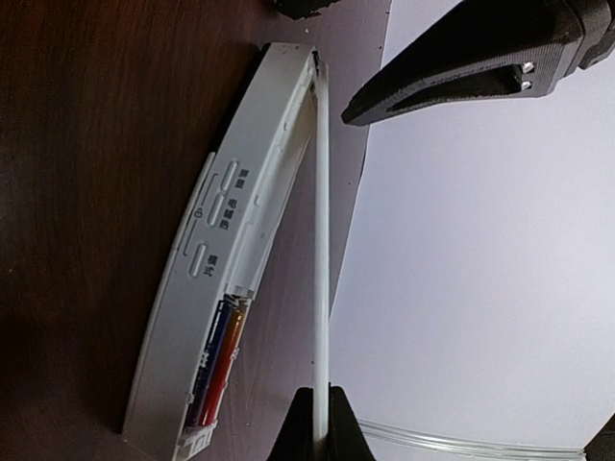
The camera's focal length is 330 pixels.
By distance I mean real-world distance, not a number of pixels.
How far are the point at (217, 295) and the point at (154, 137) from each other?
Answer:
1.8 inches
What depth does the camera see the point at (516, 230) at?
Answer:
21.9 inches
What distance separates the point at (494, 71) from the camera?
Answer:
3.7 inches
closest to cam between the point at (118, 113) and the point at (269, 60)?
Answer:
The point at (118, 113)
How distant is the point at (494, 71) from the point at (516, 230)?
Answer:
22.7 inches
